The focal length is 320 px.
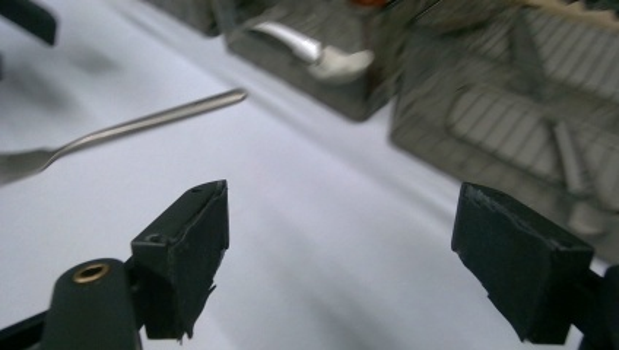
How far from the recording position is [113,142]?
214mm

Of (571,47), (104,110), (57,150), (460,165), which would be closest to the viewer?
(460,165)

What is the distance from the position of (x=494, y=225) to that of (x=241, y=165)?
0.15m

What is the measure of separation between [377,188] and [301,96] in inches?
3.72

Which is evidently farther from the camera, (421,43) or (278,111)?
(278,111)

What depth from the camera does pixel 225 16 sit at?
0.803 feet

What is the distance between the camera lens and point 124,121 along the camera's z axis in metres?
0.23

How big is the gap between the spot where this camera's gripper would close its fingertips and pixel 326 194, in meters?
0.07

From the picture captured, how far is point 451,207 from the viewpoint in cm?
17.3

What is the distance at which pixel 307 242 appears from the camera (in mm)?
163

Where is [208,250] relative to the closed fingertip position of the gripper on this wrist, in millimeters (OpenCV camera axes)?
(-34, 12, -34)

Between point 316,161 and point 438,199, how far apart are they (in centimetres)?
7.4

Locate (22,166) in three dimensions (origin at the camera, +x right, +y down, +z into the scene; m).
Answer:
(-0.181, -0.005, 0.199)

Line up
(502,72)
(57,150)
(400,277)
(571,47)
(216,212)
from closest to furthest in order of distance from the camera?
(216,212) → (502,72) → (400,277) → (57,150) → (571,47)

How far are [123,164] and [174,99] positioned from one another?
0.211 ft

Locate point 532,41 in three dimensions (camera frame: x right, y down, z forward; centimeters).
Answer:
(19.1, -11.5, 27.0)

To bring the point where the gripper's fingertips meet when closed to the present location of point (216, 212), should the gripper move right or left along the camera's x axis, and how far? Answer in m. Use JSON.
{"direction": "left", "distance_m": 0.033}

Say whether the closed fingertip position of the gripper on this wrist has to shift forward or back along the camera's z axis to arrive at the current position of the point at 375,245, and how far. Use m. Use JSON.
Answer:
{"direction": "forward", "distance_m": 0.049}

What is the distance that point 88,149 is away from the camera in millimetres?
211

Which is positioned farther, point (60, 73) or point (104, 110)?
point (60, 73)

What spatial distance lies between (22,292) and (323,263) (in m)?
0.15

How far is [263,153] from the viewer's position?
20.2 cm

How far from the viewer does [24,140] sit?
217 mm

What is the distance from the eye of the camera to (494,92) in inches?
5.34

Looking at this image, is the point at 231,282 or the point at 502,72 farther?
the point at 231,282

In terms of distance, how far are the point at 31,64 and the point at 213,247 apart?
31.5 centimetres

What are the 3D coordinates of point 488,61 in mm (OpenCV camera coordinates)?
(74, -47, 131)
